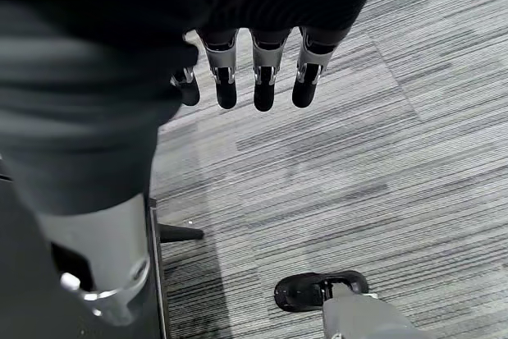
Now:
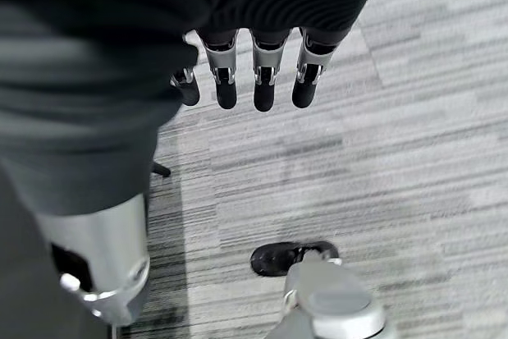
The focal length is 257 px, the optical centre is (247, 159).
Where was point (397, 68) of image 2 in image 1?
[433, 100]
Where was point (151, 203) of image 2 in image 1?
[186, 271]
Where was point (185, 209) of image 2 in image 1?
[223, 275]
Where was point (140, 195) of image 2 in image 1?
on the gripper
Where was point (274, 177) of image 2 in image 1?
[317, 232]
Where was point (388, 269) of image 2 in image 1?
[464, 331]
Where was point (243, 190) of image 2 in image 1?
[285, 249]
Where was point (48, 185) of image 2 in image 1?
on the gripper
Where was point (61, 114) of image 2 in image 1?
on the gripper
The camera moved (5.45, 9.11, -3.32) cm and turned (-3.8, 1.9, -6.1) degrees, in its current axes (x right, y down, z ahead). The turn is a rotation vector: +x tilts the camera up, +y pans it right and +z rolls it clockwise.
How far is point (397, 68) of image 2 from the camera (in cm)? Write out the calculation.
In image 1: (433, 100)
Lens distortion: small
Without the rotation = (433, 100) rotated by (3.8, -1.9, 6.1) degrees = (429, 103)
Shift in y = 103 − 68 = 35 px
Pixels from centre = 103 − 159 = -56 px
Depth = (focal length × move down − pixels from centre × move ahead) / shift = (257 × 9.11 − (-56) × (-3.32)) / 35 = (2341.27 − 185.92) / 35 = 2155.35 / 35 = 61.6 cm
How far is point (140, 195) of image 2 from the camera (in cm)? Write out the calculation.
In image 1: it moves with the camera, so can't triangulate
Depth by eye ≈ 7.5 cm
